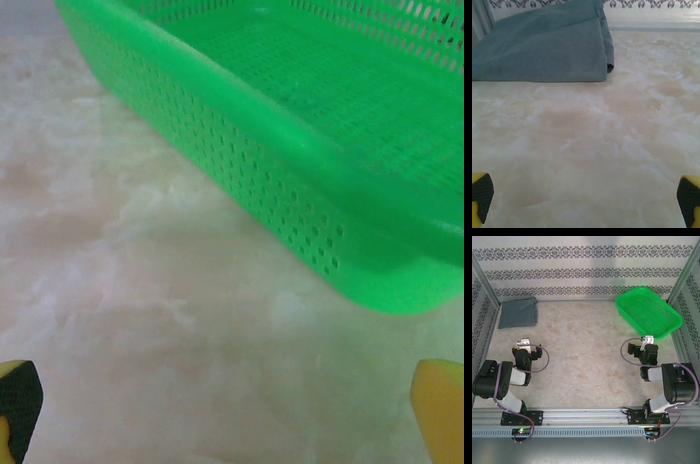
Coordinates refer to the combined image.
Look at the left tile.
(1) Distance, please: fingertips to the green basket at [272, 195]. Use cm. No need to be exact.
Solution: Around 8 cm to the green basket at [272, 195].
